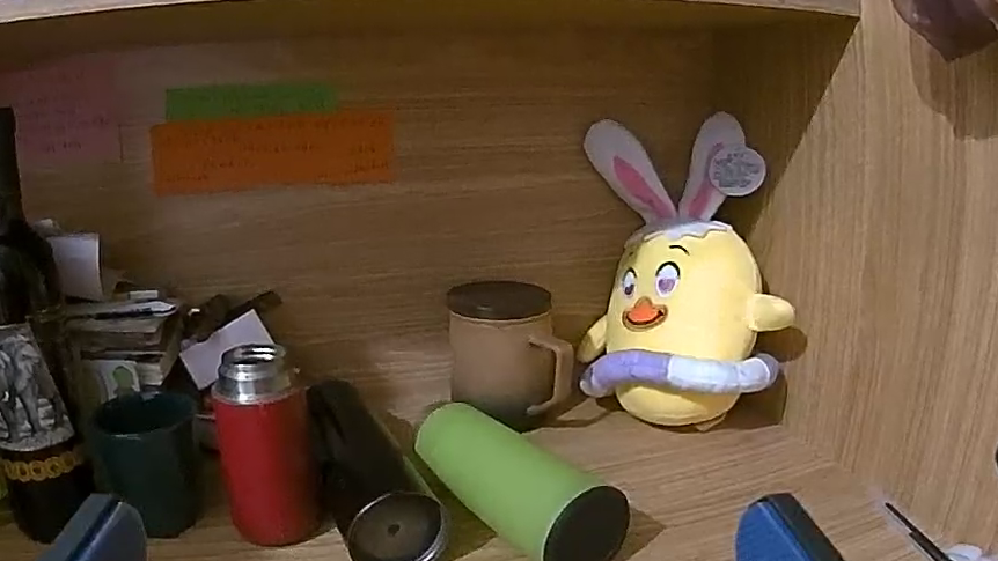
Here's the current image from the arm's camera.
[request] Looking at the green cup at x=542, y=503, how wide is it, in cm? Number only.
[reply] 5.9
